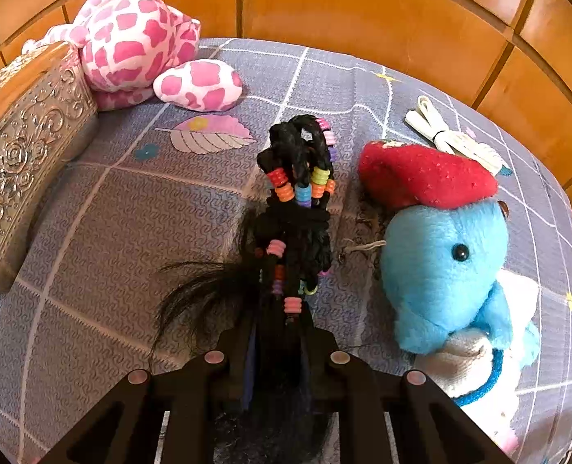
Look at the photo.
Please report the distance between the lens and the point at x=388, y=161. (Unit: inches) Spell it out. five inches
Please report the distance between the lens and the point at x=250, y=260. (Unit: inches) Spell it out. five inches
Please report the distance between the lens and the point at x=155, y=287. (Unit: inches) Spell it out. five inches
Please report the distance between the lens and the point at x=444, y=384. (Unit: inches) Spell it out. three inches
Please report the distance between the lens and the point at x=304, y=318. (Unit: inches) Spell it out. four inches
Please report the distance between the lens and the point at x=96, y=239. (Unit: inches) Spell it out. five inches
what's the real distance the point at x=388, y=161 to the point at x=304, y=318
(Unit: inches) Spell it out. four inches
